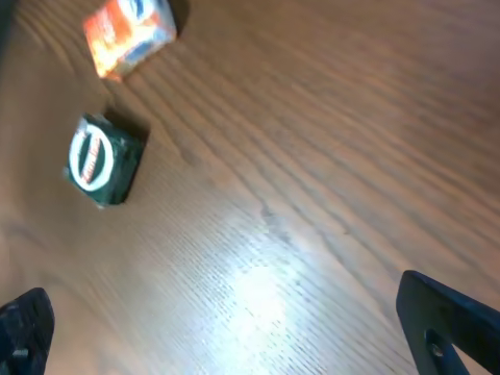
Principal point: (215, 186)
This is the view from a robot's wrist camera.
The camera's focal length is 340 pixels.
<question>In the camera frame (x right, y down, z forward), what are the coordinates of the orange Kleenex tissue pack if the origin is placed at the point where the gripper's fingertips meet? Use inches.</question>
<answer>(-2.6, -6.0, 6.3)</answer>
